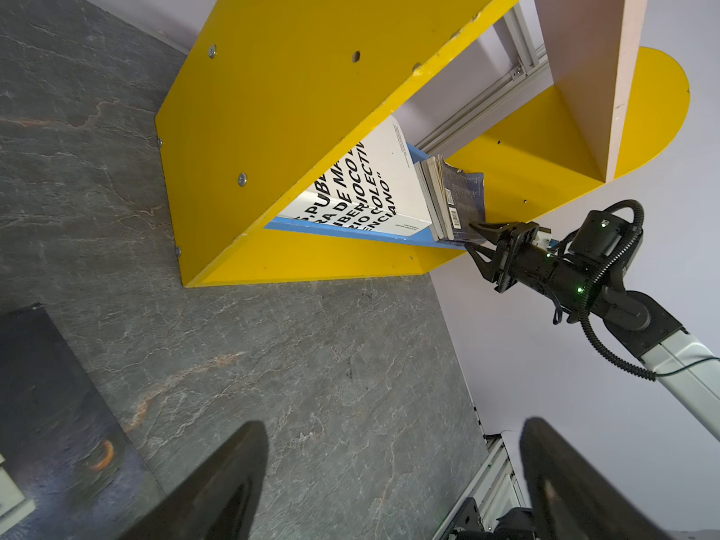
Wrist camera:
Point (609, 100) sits 0.25 meters from the camera.
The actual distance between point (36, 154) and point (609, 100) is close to 0.51 meters.
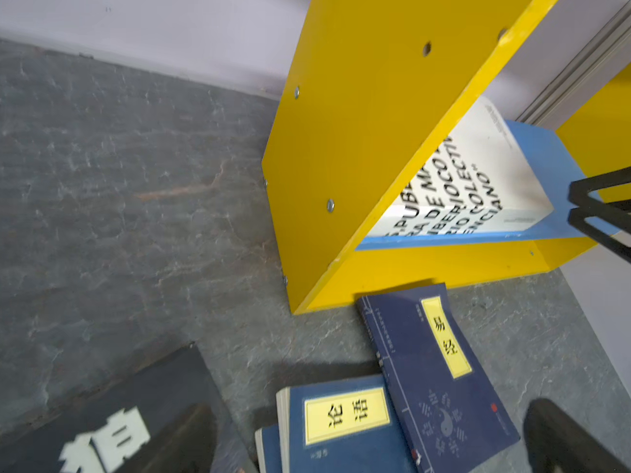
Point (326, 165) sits 0.27 meters from the camera.
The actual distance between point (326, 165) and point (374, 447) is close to 0.24 meters.
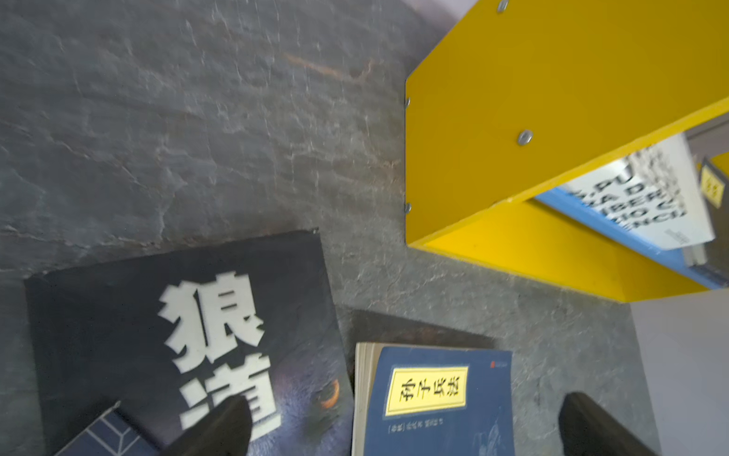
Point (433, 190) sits 0.29 meters from the camera.
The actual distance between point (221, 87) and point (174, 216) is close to 0.11 meters.
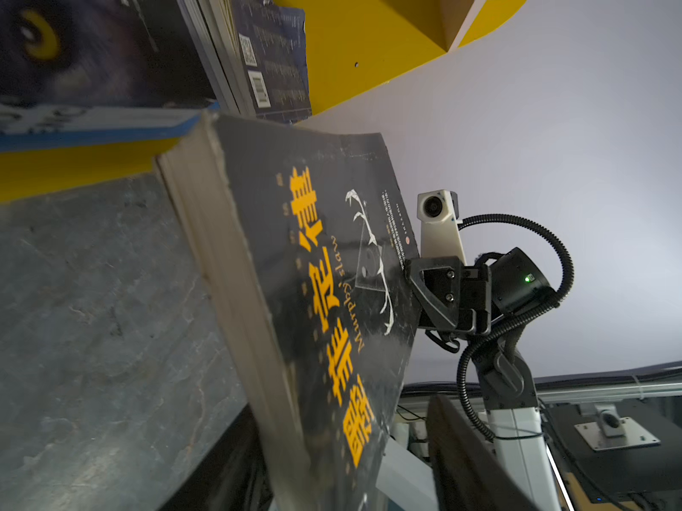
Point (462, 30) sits 0.30 meters from the camera.
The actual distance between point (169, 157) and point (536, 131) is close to 0.64 meters.
